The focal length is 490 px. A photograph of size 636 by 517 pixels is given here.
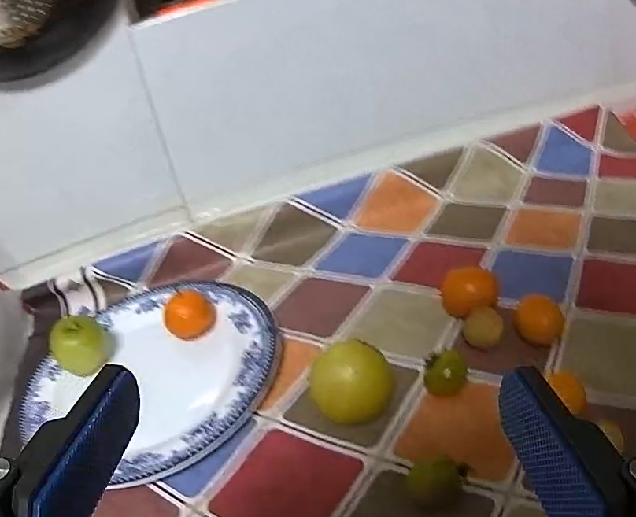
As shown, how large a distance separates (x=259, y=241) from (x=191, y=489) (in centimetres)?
26.6

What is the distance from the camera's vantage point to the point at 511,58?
0.50 meters

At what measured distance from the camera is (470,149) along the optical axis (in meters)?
0.50

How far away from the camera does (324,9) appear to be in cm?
42.3

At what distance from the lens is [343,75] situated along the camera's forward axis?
18.08 inches

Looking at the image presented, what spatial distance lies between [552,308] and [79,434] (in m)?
0.29

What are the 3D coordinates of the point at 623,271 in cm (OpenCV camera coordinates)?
(24.4, 1.3, 33.2)

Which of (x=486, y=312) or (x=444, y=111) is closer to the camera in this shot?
(x=486, y=312)

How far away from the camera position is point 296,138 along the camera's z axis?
0.48 metres

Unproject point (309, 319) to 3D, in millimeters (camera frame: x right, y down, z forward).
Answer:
(-6, 48, 376)

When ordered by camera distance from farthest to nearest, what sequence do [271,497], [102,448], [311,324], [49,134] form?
[49,134] > [311,324] > [271,497] > [102,448]

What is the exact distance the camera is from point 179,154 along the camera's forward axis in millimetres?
451

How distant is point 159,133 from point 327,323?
24.1 cm

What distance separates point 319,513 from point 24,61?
41.8cm

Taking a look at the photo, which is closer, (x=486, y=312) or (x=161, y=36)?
(x=486, y=312)

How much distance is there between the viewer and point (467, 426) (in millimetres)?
259

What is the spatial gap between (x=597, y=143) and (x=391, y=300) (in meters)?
0.36

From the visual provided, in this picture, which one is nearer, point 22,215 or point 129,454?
point 129,454

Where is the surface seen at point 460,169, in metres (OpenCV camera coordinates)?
(0.153, -0.094, 0.495)

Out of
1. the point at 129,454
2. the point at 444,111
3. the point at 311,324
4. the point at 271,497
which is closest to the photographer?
the point at 271,497

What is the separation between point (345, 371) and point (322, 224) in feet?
0.77

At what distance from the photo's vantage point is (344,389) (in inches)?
10.36

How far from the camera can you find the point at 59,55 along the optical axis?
36.0cm
